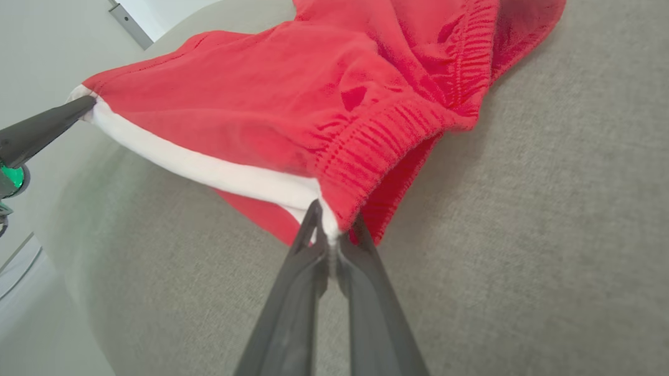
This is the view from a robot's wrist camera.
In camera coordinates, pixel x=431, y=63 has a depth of 182 mm.
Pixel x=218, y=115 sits 192 mm from the camera.
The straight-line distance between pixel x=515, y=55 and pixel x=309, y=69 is 129 mm.
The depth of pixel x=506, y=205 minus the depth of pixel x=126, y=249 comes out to -99 mm.
